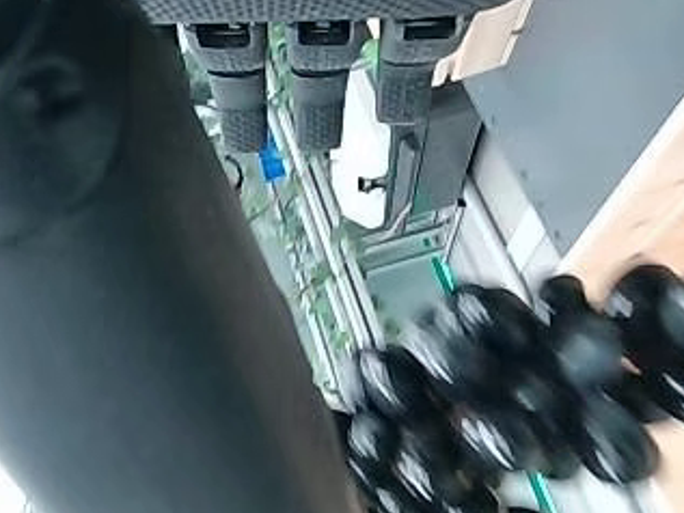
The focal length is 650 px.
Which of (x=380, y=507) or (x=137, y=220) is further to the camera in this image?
(x=380, y=507)

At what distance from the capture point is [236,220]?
7.5 cm

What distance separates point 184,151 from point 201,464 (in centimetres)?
3.8

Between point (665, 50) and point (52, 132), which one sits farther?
point (665, 50)

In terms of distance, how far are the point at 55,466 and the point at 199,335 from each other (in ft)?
0.075

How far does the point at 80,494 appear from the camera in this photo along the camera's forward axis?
0.242ft

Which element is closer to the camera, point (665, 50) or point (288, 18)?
point (288, 18)

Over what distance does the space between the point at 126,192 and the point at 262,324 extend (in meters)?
0.027

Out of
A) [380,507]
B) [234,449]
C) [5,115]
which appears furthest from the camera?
[380,507]

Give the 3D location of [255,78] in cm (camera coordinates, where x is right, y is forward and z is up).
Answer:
(-2.2, 15.6, 4.4)

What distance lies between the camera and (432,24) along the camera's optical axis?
13.3 cm

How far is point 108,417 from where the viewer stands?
69mm

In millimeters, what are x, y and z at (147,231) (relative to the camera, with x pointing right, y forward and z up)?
(-20, 63, 2)

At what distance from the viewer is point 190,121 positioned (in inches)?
2.64

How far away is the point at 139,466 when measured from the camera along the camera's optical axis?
0.074 metres

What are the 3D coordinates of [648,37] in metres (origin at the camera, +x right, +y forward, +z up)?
(0.246, 0.564, 0.181)

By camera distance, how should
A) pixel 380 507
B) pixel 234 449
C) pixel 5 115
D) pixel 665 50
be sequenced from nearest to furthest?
1. pixel 5 115
2. pixel 234 449
3. pixel 380 507
4. pixel 665 50

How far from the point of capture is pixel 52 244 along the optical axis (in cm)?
5.7

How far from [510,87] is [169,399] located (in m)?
0.815

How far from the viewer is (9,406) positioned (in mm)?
66

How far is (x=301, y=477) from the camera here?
3.57 inches

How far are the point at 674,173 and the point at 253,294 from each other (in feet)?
1.357
